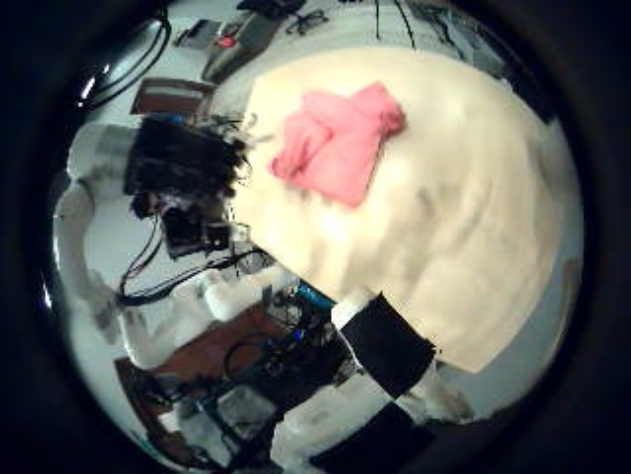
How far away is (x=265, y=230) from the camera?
55.9 cm

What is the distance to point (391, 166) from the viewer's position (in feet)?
0.926

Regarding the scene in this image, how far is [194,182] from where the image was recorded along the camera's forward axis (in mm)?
145

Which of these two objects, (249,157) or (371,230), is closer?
(371,230)

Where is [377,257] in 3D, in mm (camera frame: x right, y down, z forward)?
(160, 59, 334)

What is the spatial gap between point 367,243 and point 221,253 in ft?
7.359

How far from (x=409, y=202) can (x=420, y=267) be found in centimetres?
14.5

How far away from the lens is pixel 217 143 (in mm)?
151

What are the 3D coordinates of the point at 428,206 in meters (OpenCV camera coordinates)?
(0.242, -0.055, 0.251)

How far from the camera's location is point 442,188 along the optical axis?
0.747 feet

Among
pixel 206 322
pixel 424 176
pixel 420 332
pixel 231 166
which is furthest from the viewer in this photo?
pixel 206 322

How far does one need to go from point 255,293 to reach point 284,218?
0.258 metres

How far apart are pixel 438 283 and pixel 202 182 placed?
464 millimetres

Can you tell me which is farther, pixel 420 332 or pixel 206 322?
pixel 206 322

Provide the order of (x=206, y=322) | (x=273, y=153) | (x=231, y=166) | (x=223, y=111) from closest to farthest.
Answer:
1. (x=231, y=166)
2. (x=206, y=322)
3. (x=273, y=153)
4. (x=223, y=111)

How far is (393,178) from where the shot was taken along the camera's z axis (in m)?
0.285

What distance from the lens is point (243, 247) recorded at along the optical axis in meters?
2.005

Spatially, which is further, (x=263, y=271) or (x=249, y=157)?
(x=249, y=157)

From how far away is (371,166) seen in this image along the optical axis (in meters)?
0.280

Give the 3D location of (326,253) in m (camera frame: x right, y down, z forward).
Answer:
(0.044, 0.059, 0.418)

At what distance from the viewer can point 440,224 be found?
0.793 ft

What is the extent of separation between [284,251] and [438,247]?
448 mm

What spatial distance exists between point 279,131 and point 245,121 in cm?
27.9
